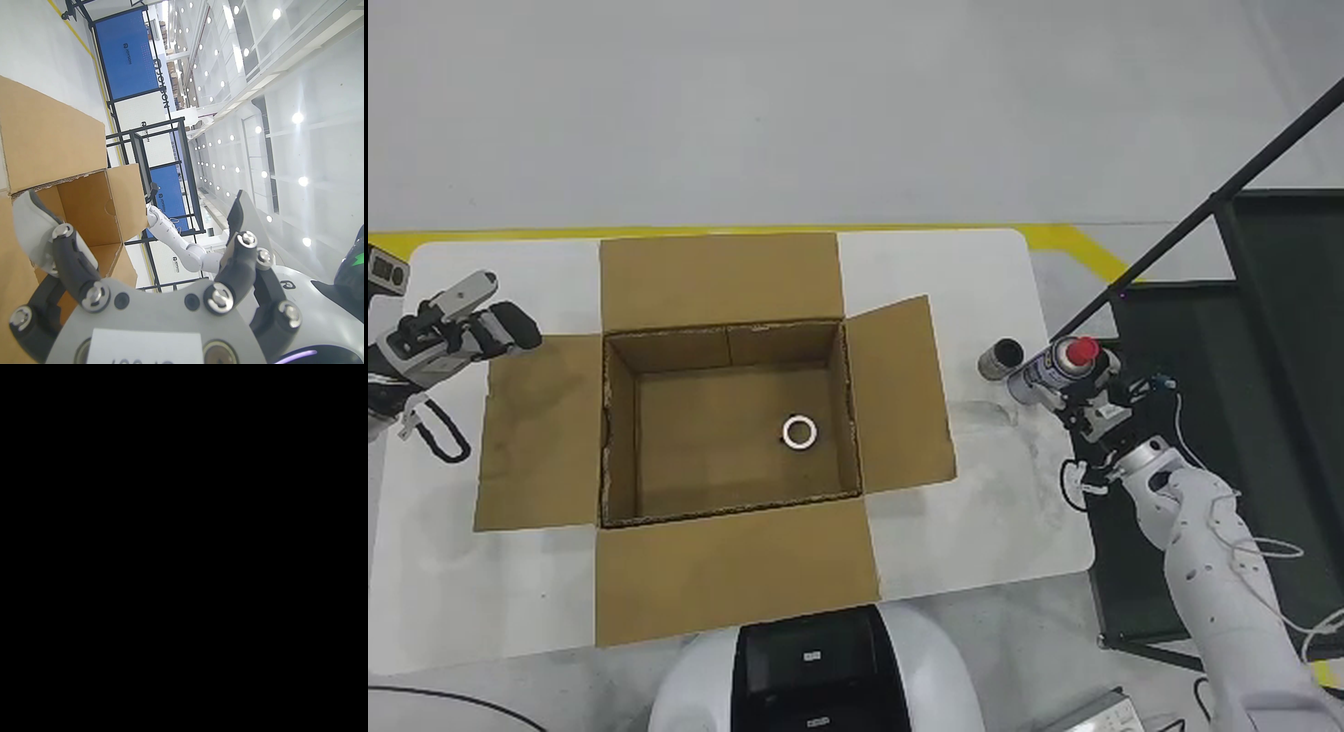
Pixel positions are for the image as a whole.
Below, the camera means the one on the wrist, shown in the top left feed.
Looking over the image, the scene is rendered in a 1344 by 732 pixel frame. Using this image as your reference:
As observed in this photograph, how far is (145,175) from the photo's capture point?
125.9 cm

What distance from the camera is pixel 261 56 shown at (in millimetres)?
4041

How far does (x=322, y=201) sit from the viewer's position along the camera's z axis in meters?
3.754

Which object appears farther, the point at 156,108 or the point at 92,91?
the point at 156,108

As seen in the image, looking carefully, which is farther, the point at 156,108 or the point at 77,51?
the point at 156,108

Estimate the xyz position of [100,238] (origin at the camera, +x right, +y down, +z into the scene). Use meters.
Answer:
(-0.240, 0.168, 0.455)

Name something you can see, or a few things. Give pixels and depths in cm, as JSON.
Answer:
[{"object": "open box", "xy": [84, 203], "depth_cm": 43.5}]

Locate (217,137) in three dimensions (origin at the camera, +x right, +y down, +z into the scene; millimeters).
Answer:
(1373, -1707, 6681)

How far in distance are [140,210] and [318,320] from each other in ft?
1.687

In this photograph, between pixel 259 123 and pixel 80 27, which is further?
pixel 259 123

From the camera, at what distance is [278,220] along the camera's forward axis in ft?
16.144

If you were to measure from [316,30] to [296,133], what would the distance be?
1921 millimetres

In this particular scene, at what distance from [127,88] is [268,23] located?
10.819ft

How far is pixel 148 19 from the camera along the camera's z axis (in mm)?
2675

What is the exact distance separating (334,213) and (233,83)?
3915 mm

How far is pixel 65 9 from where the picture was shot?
179.5 centimetres

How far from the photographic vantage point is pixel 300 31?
10.117ft

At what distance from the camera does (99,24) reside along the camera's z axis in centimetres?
261.6
